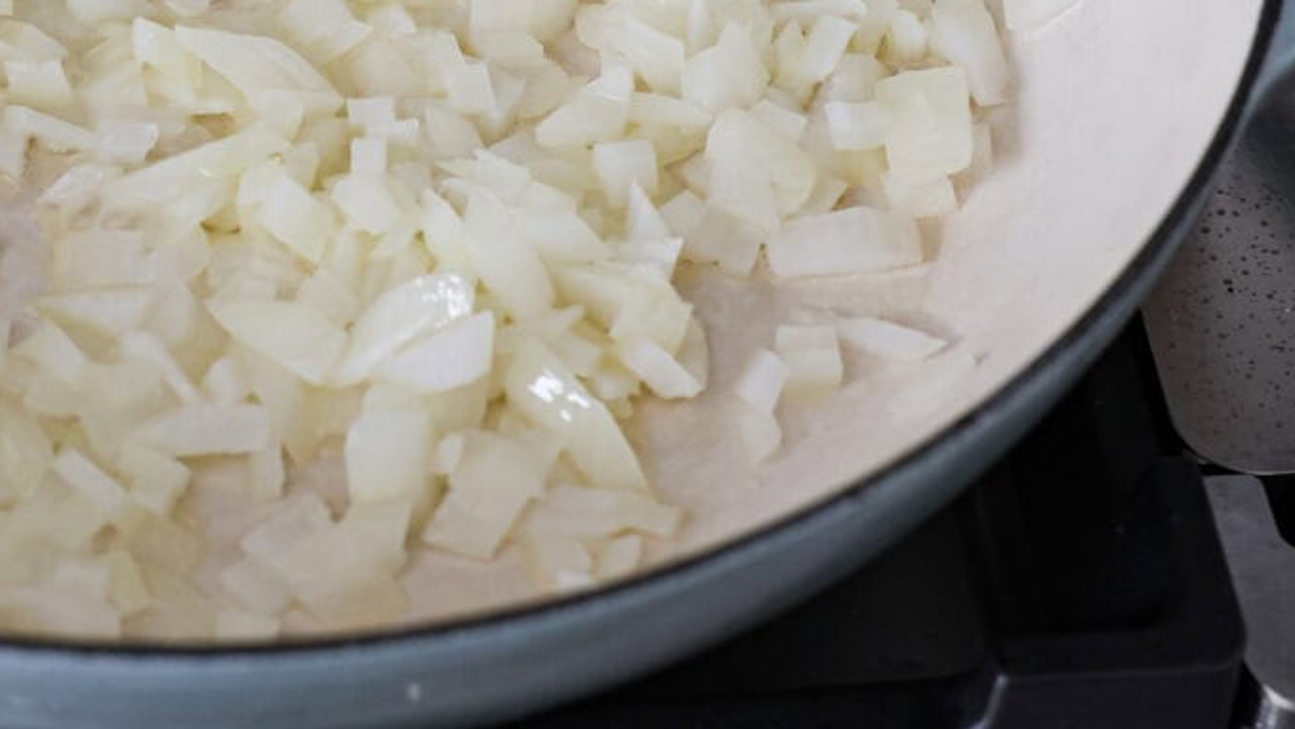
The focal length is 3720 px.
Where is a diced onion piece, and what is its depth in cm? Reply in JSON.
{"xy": [843, 243], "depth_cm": 45.2}
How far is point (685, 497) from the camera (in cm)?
43.1
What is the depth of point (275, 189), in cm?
45.0
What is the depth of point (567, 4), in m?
0.480
